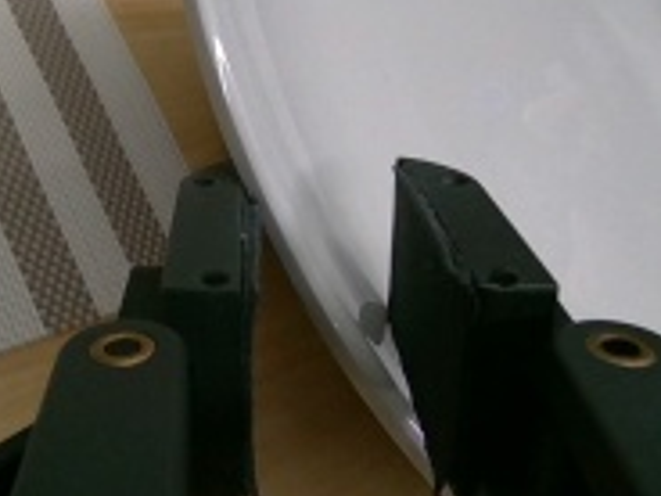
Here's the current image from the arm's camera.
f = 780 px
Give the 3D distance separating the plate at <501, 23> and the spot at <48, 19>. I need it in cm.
11.6
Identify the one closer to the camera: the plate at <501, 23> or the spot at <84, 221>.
spot at <84, 221>
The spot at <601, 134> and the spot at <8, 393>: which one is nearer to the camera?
spot at <8, 393>
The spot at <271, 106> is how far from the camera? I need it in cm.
11.0
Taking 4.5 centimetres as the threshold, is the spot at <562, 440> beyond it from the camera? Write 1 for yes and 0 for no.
1
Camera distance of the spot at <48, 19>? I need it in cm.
17.3
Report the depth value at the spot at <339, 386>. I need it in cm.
18.2
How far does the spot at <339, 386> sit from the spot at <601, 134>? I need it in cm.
10.4
